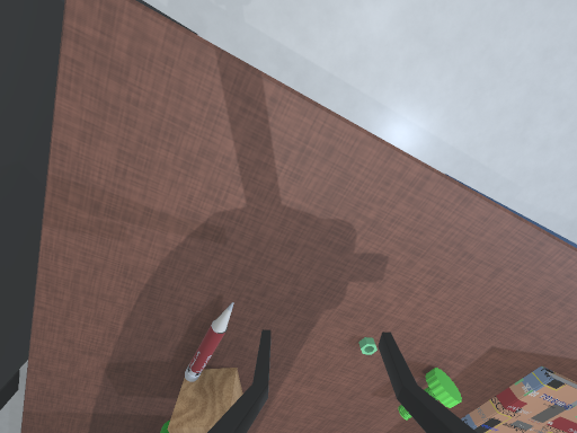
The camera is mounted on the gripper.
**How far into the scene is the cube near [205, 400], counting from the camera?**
about 21.4 cm

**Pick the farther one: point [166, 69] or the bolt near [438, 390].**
the bolt near [438, 390]

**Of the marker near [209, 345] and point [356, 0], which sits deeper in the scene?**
point [356, 0]

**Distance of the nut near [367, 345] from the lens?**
about 21.9 cm

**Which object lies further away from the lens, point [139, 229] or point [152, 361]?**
point [152, 361]

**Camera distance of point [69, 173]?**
about 15.5 cm

